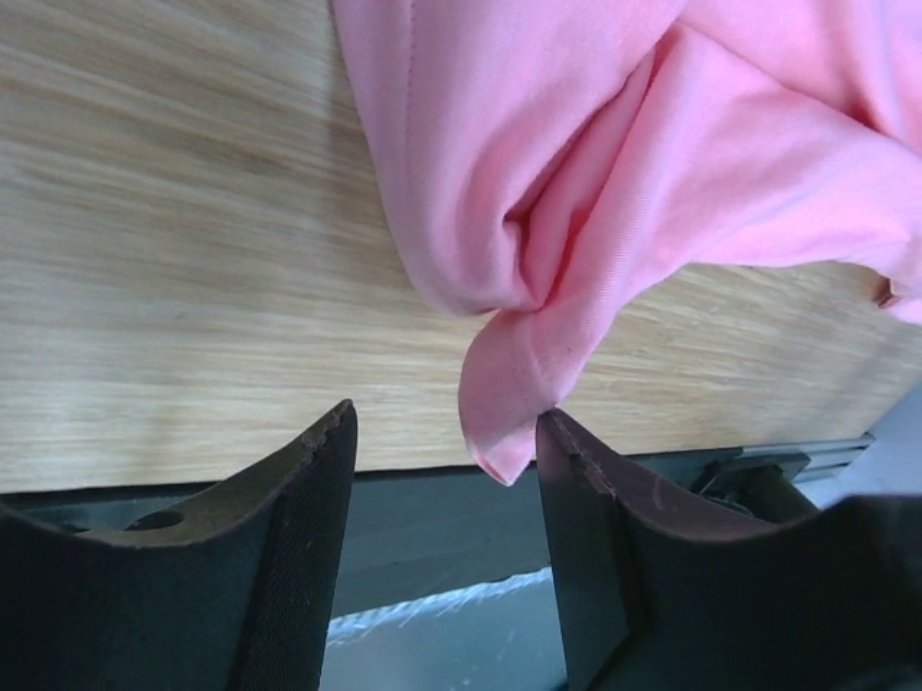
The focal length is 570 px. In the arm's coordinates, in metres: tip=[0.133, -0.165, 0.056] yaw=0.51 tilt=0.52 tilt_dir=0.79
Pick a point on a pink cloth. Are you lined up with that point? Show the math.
Pink cloth: at (571, 150)
Spot straight below the gripper: (375, 312)
Gap right in the picture ≈ 0.052 m
Gap up in the picture ≈ 0.052 m
Picture right, in the arm's axes = (cos(yaw), sin(yaw)) = (cos(0.51), sin(0.51)) = (0.873, 0.488)
Picture up, in the arm's axes = (-sin(yaw), cos(yaw)) = (-0.488, 0.873)
Move = gap right · picture right + gap up · picture up = 0.052 · (0.873, 0.488) + 0.052 · (-0.488, 0.873) = (0.020, 0.071) m
Target = tip + move = (0.133, -0.165) + (0.020, 0.071) = (0.153, -0.094) m
Distance to move = √(0.020² + 0.071²) = 0.074 m
Lined up (within 0.02 m)? 0.074 ≥ 0.02, so no
